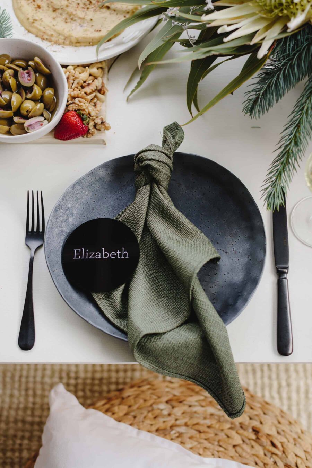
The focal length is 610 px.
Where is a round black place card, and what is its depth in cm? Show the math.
Location: (100, 255)
Endpoints: (65, 275), (134, 234)
Size in pixels = sqrt((134 - 65)**2 + (275 - 234)**2) = 80 px
Real size ~ 9.8 cm
Depth = focal length * real size / size in pixels = 610 * 9.8 / 80 = 74.7 cm
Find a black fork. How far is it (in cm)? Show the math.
Location: (33, 246)
Endpoints: (25, 350), (41, 191)
Size in pixels = sqrt((41 - 25)**2 + (350 - 191)**2) = 160 px
Real size ~ 19.9 cm
Depth = focal length * real size / size in pixels = 610 * 19.9 / 160 = 75.9 cm
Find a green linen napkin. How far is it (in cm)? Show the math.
Location: (170, 288)
Endpoints: (142, 150), (231, 417)
Size in pixels = sqrt((231 - 142)**2 + (417 - 150)**2) = 281 px
Real size ~ 33.2 cm
Depth = focal length * real size / size in pixels = 610 * 33.2 / 281 = 72.1 cm
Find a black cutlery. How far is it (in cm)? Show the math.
Location: (282, 280)
Endpoints: (284, 197), (285, 354)
Size in pixels = sqrt((285 - 284)**2 + (354 - 197)**2) = 157 px
Real size ~ 19.9 cm
Depth = focal length * real size / size in pixels = 610 * 19.9 / 157 = 77.3 cm
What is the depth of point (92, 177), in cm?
79.9
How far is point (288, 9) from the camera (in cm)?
68.5
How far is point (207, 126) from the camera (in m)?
0.853
